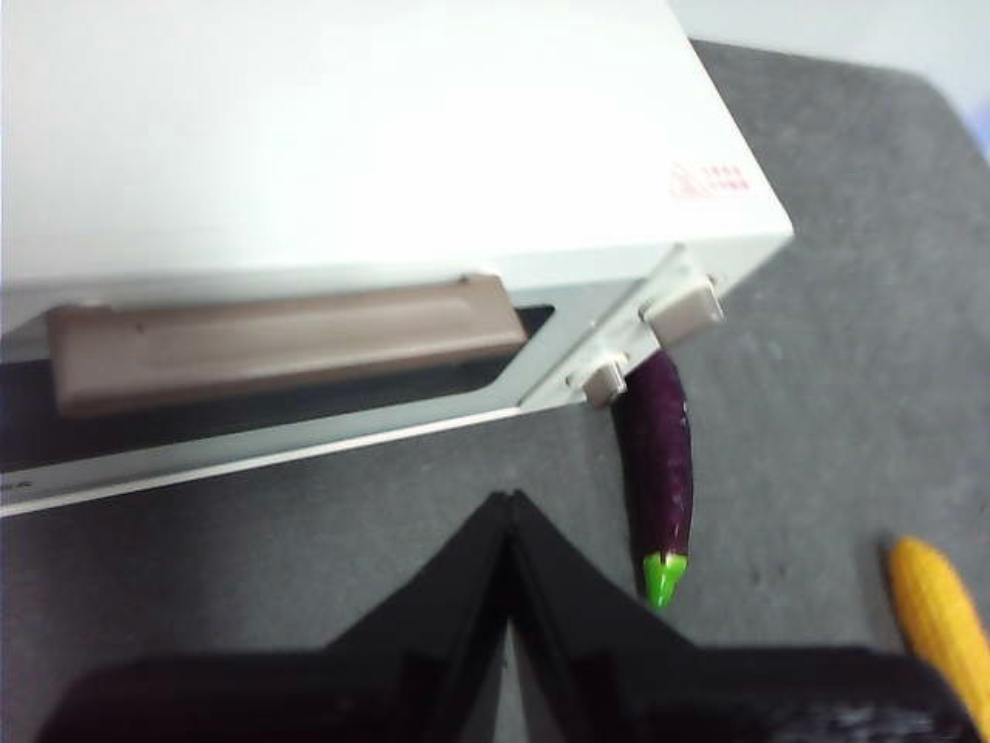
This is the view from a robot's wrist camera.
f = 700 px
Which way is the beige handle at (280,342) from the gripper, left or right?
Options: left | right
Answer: left
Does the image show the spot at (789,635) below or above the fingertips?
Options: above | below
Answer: below
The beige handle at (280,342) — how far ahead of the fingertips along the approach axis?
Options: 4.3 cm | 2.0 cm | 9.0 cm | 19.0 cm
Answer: 9.0 cm
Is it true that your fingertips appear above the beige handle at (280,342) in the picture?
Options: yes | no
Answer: no
